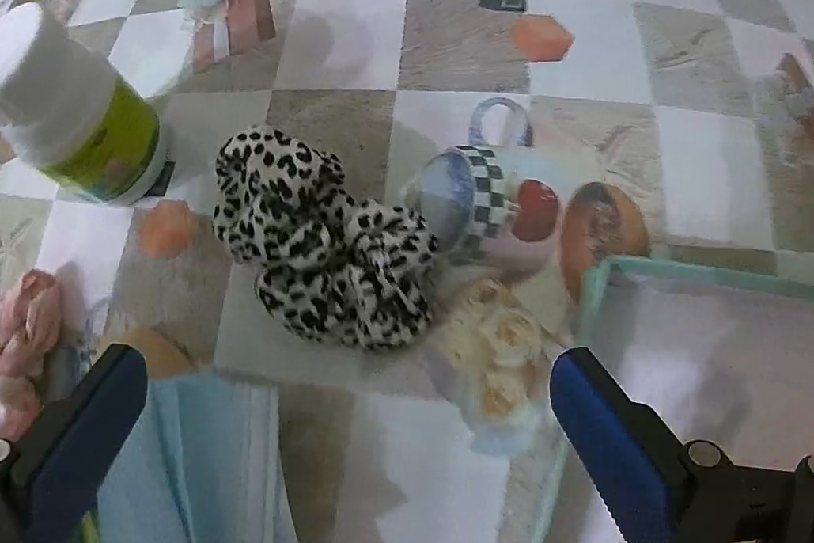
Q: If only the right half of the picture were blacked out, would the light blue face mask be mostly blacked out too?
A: No
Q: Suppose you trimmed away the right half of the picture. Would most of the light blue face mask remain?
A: Yes
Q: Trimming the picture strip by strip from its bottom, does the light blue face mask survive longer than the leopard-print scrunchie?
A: No
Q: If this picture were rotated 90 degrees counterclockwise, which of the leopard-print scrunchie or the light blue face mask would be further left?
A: The leopard-print scrunchie
